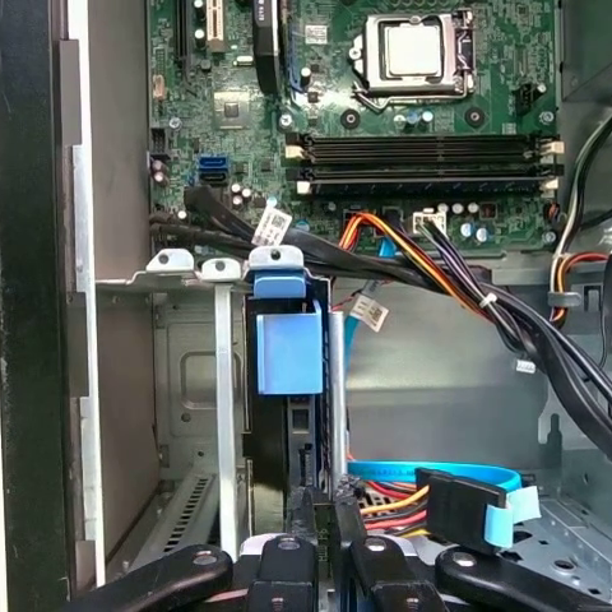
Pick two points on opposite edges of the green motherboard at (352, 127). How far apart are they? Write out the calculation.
Real span ≈ 24.3 cm
Edges: (151, 127), (556, 127)
Span in pixels = 556 - 151 = 405 px
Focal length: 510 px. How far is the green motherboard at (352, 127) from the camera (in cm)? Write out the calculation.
Depth = focal length · real span / span in pixels = 510 · 24.3 / 405 = 30.6 cm
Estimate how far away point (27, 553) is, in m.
0.15
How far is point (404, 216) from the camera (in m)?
0.29
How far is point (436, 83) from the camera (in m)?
0.30
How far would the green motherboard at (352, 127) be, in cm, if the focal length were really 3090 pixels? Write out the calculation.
Depth = focal length · real span / span in pixels = 3090 · 24.3 / 405 = 185.4 cm
